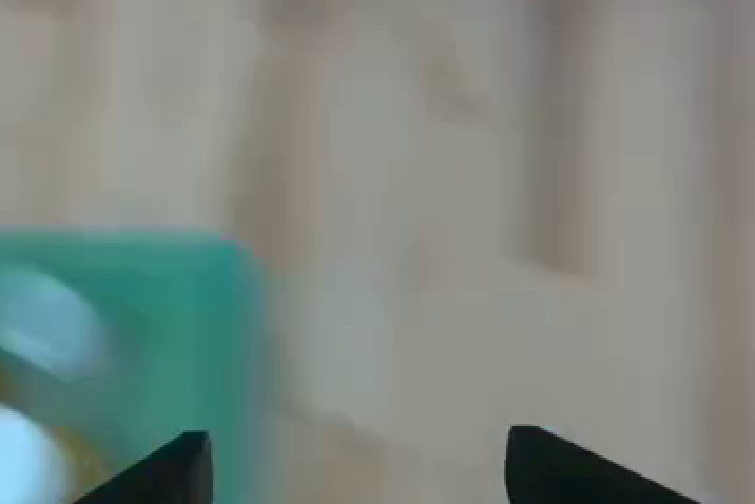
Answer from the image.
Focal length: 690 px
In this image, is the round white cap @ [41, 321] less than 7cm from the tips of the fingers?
no

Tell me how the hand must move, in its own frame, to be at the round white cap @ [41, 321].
10.3cm left, then 2.3cm down, then 14.0cm forward

